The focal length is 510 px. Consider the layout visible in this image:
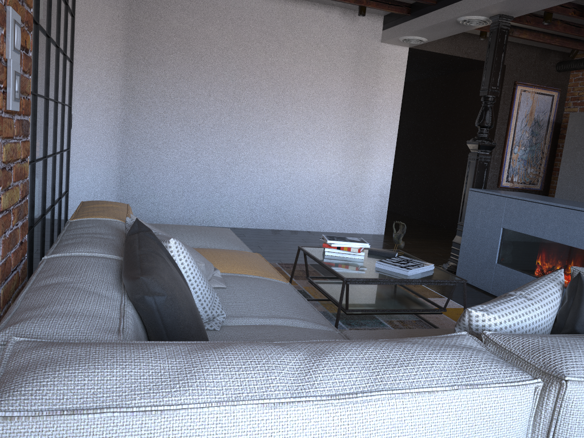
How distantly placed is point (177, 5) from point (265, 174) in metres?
2.10

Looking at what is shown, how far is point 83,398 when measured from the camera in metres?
0.77

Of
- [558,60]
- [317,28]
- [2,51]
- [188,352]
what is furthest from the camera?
[558,60]

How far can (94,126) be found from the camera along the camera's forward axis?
5459 millimetres

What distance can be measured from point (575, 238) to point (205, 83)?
406 centimetres

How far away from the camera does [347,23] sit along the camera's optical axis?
20.0 ft

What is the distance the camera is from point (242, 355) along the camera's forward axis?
95 cm

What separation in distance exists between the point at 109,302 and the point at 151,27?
4.92m

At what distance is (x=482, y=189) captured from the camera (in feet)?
14.9

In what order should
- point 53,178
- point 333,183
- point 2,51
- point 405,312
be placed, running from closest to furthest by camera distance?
point 2,51, point 405,312, point 53,178, point 333,183

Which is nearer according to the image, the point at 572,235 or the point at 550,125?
the point at 572,235

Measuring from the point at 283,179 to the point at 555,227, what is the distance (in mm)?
3321

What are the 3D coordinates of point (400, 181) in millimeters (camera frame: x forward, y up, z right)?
(9383, 765, 2005)

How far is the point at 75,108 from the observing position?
5.37m

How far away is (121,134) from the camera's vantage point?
5551mm

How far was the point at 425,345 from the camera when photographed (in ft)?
3.62

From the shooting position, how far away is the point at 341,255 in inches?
123

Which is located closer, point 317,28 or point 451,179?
point 317,28

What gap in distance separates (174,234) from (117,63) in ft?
9.67

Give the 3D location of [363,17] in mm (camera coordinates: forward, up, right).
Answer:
(6145, 2482, 870)

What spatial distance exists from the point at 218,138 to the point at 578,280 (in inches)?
191

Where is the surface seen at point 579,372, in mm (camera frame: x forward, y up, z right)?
(1072, -318, 609)

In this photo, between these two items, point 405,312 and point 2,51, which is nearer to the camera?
point 2,51
